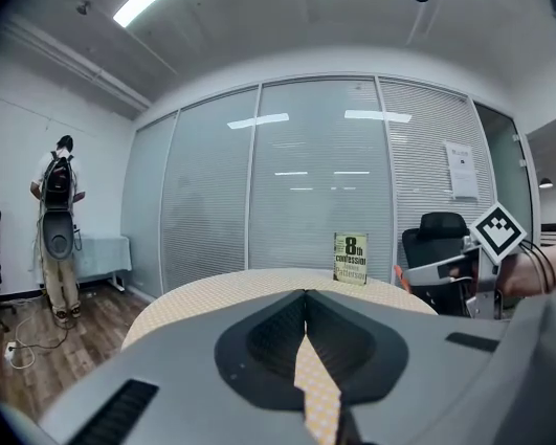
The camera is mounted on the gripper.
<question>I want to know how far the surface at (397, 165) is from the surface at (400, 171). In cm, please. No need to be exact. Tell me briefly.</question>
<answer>Straight line: 5cm.</answer>
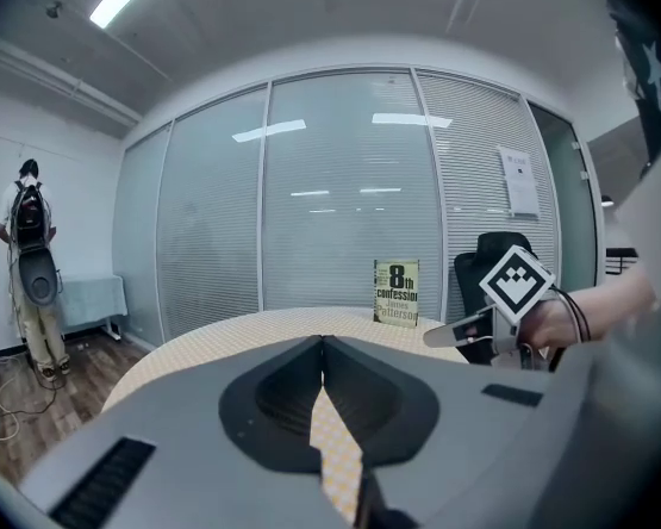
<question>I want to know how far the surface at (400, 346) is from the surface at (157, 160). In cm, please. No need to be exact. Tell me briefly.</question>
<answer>Straight line: 231cm.</answer>
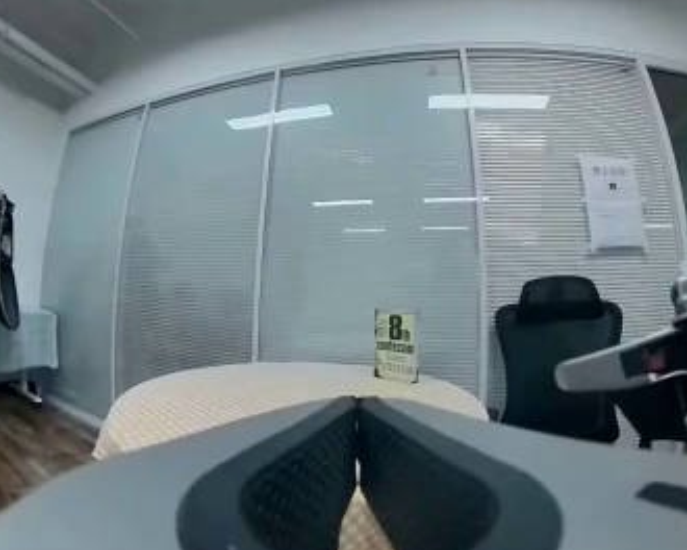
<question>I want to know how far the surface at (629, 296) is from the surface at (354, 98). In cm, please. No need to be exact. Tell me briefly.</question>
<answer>Straight line: 174cm.</answer>
